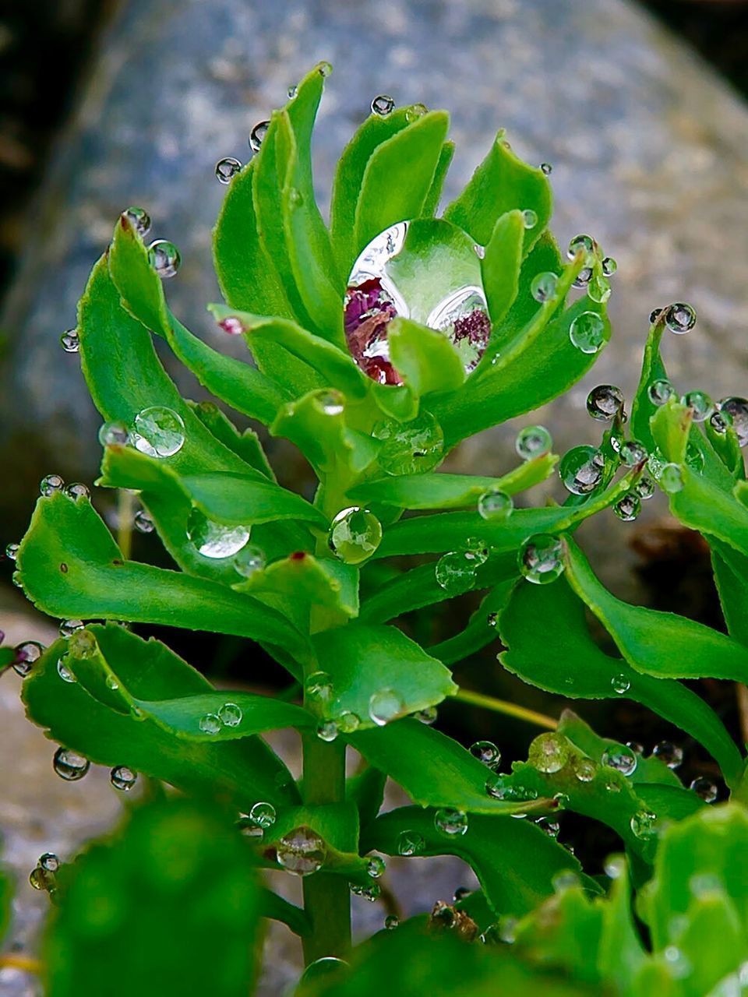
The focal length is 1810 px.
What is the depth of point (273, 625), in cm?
12.6
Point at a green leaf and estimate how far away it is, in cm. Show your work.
Pixel: (128, 583)
Edge pixels: (21, 544), (306, 650)
Span in pixels = √((306 − 21)² + (650 − 544)²) = 304 px
Real span ≈ 2.1 cm
Depth = focal length × real span / span in pixels = 1810 × 2.1 / 304 = 12.5 cm
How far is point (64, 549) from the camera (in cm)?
12.5
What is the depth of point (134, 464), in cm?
11.4
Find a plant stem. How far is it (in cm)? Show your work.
Pixel: (326, 885)
Edge pixels: (322, 741), (328, 954)
Span in pixels = √((328 − 322)² + (954 − 741)²) = 213 px
Real span ≈ 1.5 cm
Depth = focal length × real span / span in pixels = 1810 × 1.5 / 213 = 12.7 cm
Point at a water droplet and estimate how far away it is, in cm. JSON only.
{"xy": [410, 445], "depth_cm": 12.3}
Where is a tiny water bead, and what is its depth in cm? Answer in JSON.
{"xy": [214, 537], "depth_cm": 12.3}
